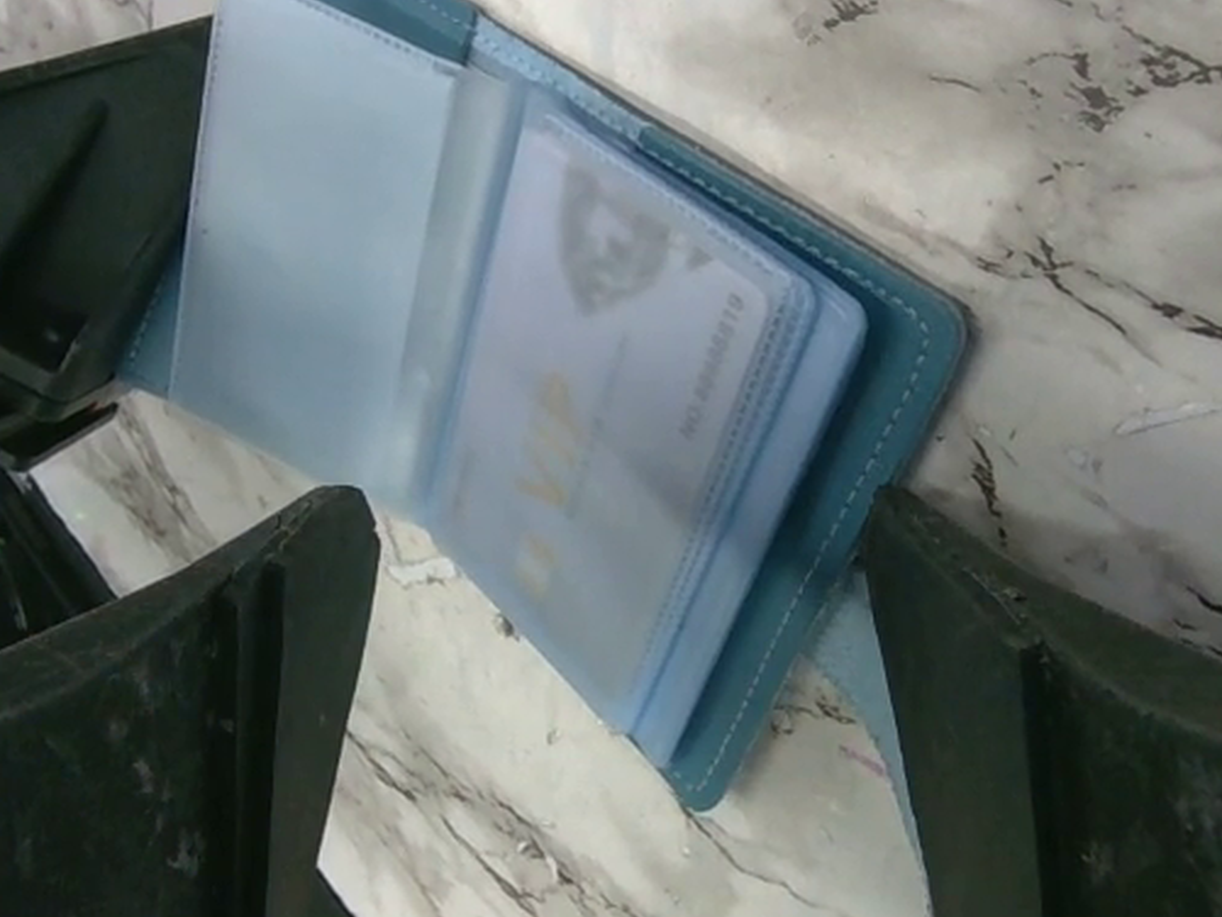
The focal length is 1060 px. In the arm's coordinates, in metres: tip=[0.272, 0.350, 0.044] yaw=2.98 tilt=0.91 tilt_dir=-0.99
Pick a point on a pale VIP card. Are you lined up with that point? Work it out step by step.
Pale VIP card: pixel (620, 313)
Where the gripper would land, going straight down: (693, 476)
Offset right in the picture ≈ -0.014 m
Offset up in the picture ≈ 0.023 m
Picture right, in the arm's axes = (cos(yaw), sin(yaw)) = (cos(2.98), sin(2.98)) = (-0.987, 0.161)
Picture up, in the arm's axes = (-sin(yaw), cos(yaw)) = (-0.161, -0.987)
Move = offset right × picture right + offset up × picture up = -0.014 × (-0.987, 0.161) + 0.023 × (-0.161, -0.987) = (0.010, -0.025) m
New position = tip + move = (0.272, 0.350) + (0.010, -0.025) = (0.282, 0.325) m
Distance to move = √(0.010² + (-0.025)²) = 0.027 m
Lined up (within 0.02 m)? 0.027 ≥ 0.02, so no
